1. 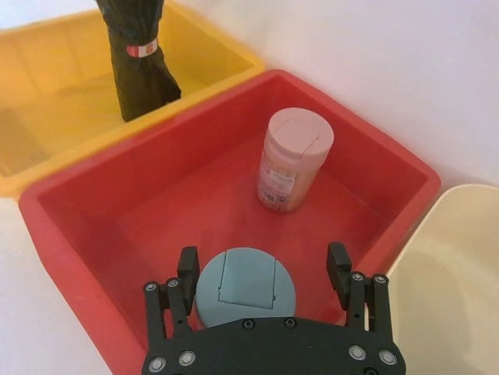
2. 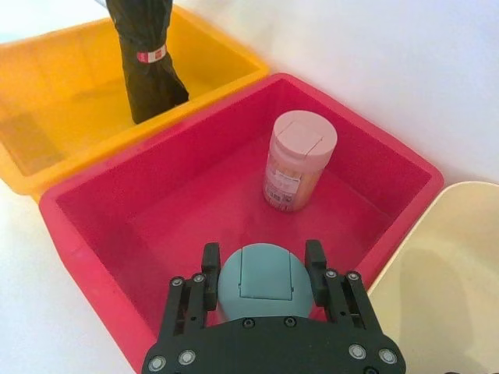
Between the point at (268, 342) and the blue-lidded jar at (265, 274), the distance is 5.1 centimetres.
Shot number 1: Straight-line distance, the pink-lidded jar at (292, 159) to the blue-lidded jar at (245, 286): 10.2 centimetres.
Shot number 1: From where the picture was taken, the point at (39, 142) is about 28.8 centimetres away.
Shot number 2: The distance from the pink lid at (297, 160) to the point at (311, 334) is 14.4 centimetres.
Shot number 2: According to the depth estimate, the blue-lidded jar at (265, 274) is 14.8 centimetres from the camera.
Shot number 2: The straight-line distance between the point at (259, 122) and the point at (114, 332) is 22.6 centimetres.
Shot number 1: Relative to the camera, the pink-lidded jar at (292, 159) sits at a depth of 21.8 centimetres.
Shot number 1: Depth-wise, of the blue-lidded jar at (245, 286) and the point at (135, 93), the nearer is the blue-lidded jar at (245, 286).
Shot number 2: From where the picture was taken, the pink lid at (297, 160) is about 22.6 centimetres away.
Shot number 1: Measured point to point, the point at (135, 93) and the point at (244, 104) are 10.0 centimetres apart.
